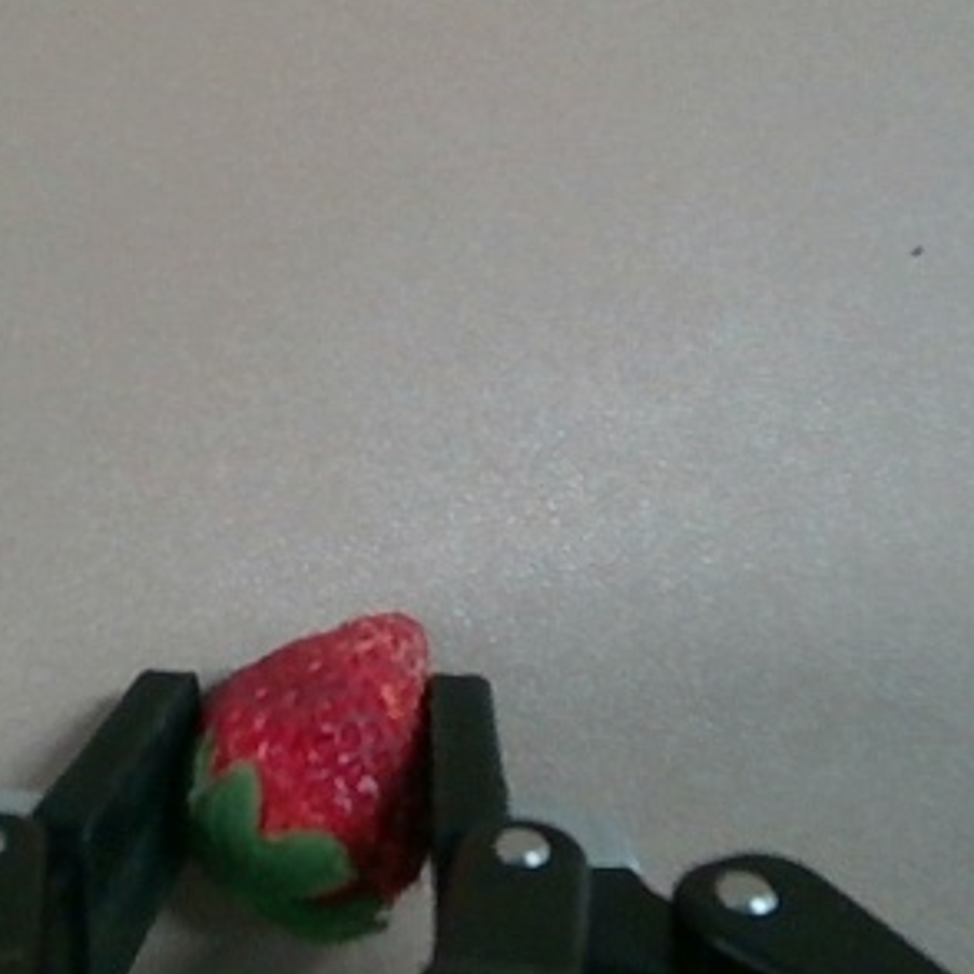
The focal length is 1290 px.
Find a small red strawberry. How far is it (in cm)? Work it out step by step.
Pixel: (319, 766)
Edges: (302, 931), (313, 636)
Size in the image = √((313 - 302)² + (931 - 636)²) = 295 px
Physical size ≈ 3.2 cm
Depth = focal length × physical size / size in the image = 1290 × 3.2 / 295 = 14.0 cm
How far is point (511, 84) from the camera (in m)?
0.21
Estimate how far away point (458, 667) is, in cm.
17.2
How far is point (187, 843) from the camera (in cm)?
14.4
